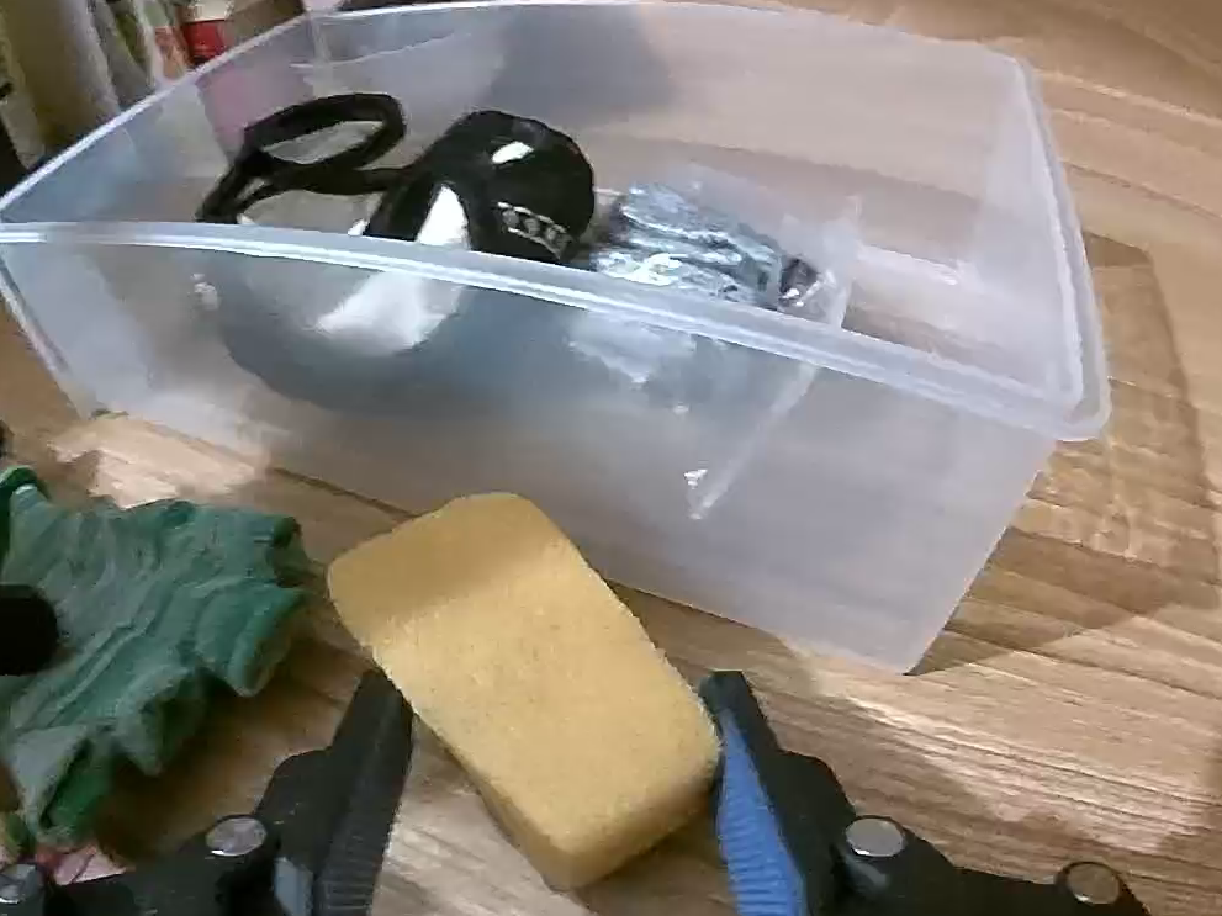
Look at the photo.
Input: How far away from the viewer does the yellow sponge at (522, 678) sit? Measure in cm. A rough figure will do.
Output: ~10 centimetres
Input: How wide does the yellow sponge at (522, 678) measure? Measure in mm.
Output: ~33 millimetres
